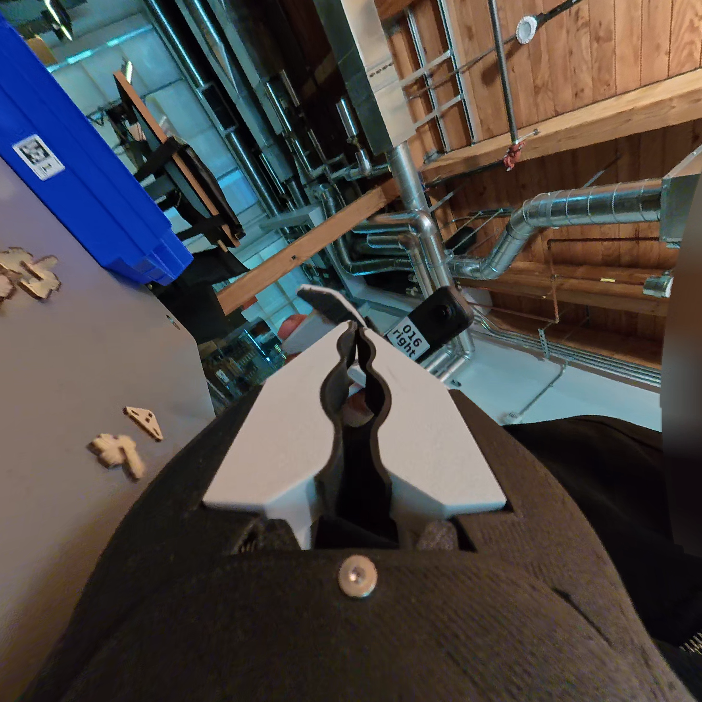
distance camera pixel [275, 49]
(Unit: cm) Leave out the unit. 396.7
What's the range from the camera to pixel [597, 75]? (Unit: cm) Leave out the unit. 200.7
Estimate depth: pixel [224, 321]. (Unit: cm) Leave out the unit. 260.4
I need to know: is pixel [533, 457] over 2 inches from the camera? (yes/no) Yes
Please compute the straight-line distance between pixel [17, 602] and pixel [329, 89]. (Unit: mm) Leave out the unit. 4545
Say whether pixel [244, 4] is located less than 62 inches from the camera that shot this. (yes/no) No
